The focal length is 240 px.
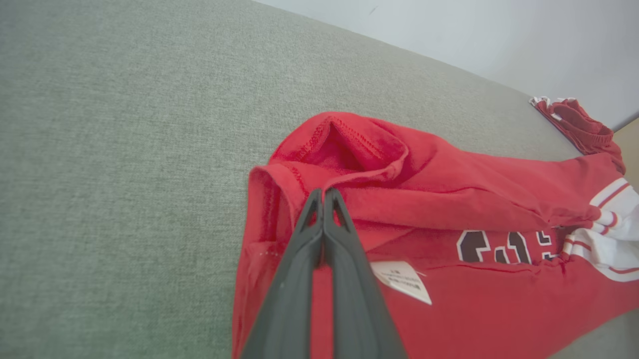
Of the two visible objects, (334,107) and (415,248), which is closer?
(415,248)

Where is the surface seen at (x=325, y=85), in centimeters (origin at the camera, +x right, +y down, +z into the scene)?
(0.4, -9.5, 21.8)

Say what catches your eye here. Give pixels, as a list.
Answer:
- small white label (402, 280)

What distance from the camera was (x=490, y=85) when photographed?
41.8 centimetres

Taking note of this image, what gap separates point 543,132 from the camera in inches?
14.75

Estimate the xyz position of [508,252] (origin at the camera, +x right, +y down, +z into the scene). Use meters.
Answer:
(0.152, 0.051, 0.193)

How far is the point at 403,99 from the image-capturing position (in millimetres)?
252

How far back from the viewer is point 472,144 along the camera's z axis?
25.2 cm

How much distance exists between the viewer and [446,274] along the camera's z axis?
0.157m

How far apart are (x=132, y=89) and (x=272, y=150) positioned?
0.096 m

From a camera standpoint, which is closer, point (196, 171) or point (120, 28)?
point (196, 171)

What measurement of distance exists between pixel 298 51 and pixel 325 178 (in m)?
0.172

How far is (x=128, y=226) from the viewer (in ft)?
0.370

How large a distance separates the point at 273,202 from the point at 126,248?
72 mm

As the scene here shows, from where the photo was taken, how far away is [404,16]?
0.505m

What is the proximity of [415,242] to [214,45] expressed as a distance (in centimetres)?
22.2

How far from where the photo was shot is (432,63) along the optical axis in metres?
0.372
